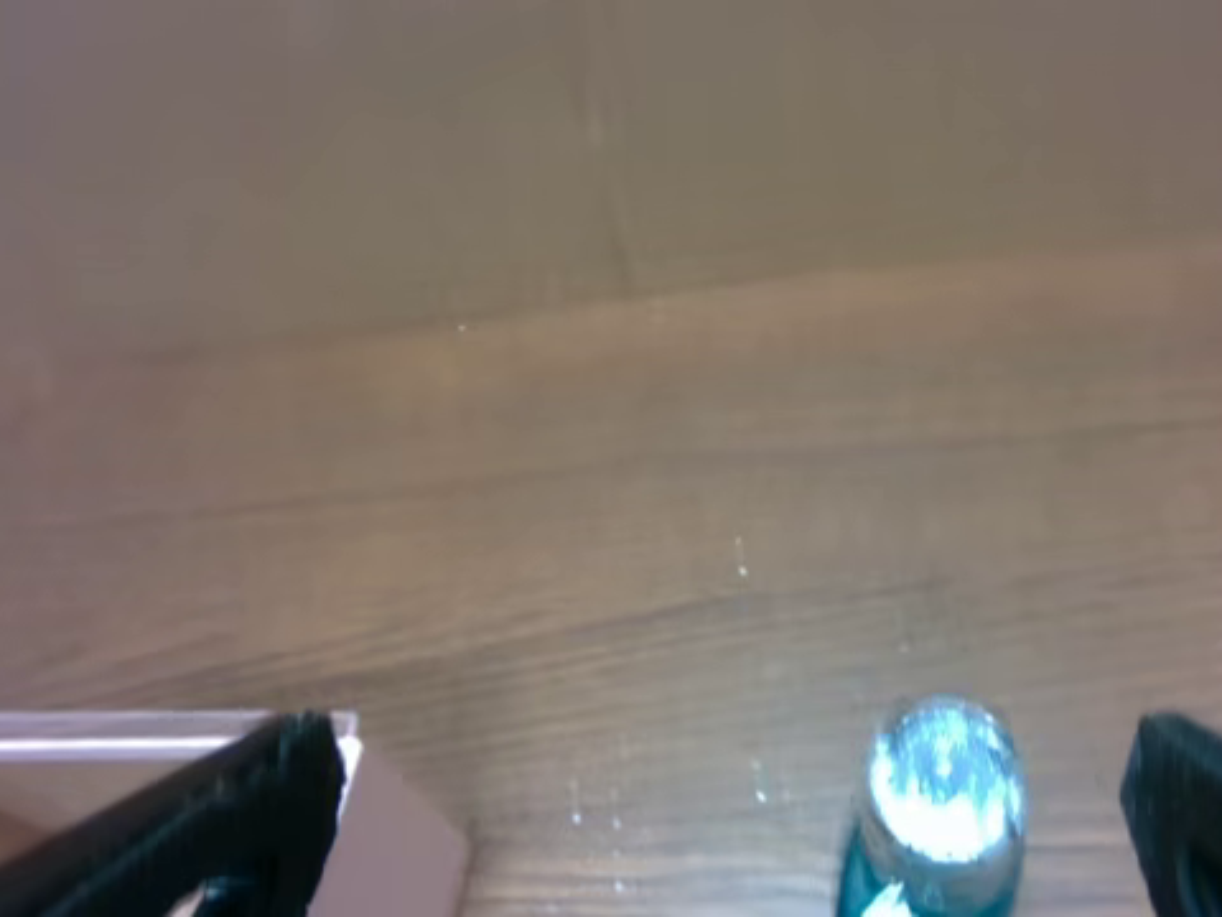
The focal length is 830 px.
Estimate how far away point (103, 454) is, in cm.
54.0
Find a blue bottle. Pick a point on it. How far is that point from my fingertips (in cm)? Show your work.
Where the fingertips would meet: pixel (719, 759), depth ≈ 9.5 cm
Blue bottle: pixel (948, 790), depth ≈ 15.6 cm
Ahead = object depth - fingertip depth = 15.6 - 9.5 = 6.1 cm
Right of the fingertips ≈ 4.3 cm
Down from the fingertips ≈ 2.9 cm
Straight-line distance = sqrt(ahead^2 + right^2 + down^2) = sqrt(6.1^2 + 4.3^2 + 2.9^2) = 8.0 cm
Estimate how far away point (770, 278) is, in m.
0.562
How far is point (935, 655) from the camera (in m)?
0.362
